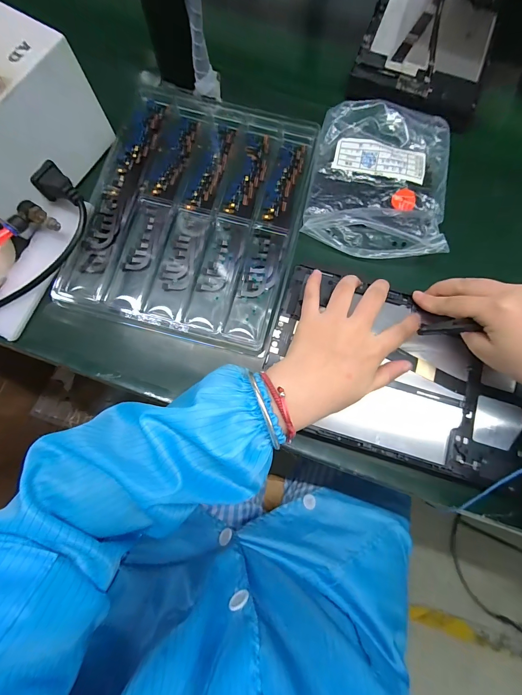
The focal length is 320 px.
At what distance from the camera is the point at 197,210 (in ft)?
1.123

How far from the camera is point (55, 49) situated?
26.8cm

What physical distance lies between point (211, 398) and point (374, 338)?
0.455ft

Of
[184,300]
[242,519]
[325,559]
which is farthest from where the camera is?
[242,519]

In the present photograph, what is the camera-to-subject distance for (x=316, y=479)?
49.8 cm

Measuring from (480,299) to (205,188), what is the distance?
0.948 ft

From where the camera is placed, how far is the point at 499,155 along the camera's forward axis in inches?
16.16

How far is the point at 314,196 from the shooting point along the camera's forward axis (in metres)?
0.344

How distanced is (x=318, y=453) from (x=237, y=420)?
0.388 ft

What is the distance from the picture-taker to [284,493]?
0.533m

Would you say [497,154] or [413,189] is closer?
[413,189]

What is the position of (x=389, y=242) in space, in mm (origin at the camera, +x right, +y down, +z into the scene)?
(137, -113, 339)

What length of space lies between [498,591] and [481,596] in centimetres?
5.0

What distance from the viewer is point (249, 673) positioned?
21.4 cm

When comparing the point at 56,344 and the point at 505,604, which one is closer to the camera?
the point at 56,344

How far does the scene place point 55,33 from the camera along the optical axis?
26.6cm

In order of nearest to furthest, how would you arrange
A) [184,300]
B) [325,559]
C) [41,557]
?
[41,557], [184,300], [325,559]

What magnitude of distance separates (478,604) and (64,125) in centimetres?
140.2

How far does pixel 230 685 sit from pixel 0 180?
1.428ft

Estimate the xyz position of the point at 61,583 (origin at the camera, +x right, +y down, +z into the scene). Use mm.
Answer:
(-117, 139, 185)

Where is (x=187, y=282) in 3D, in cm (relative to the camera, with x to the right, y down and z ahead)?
(-7.6, -6.7, 32.6)

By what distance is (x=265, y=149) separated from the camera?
36.4cm

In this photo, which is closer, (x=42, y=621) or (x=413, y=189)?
(x=42, y=621)
